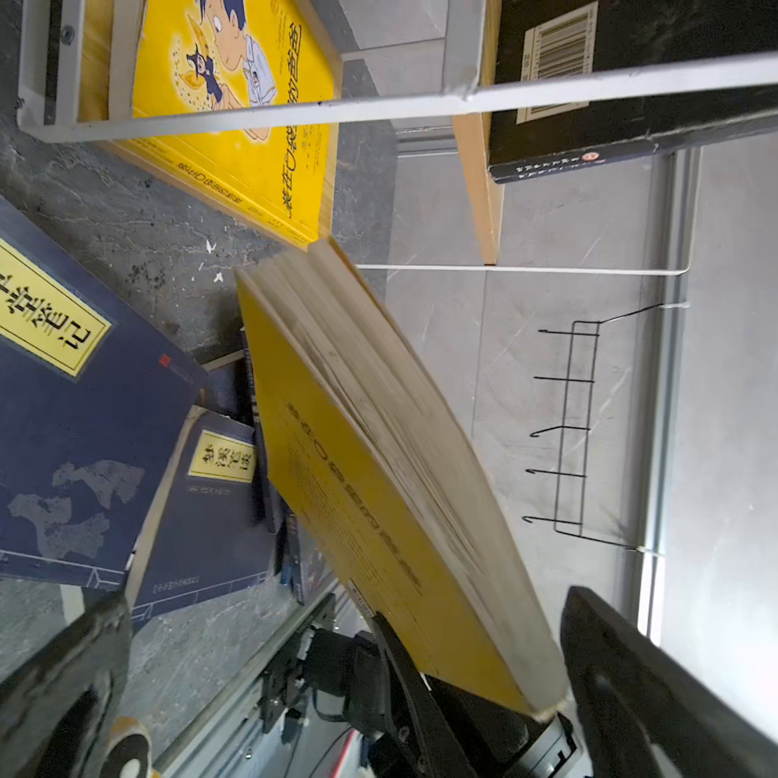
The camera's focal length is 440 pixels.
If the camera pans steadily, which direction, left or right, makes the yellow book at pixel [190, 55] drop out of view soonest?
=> Right.
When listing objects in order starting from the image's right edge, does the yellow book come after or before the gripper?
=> After.
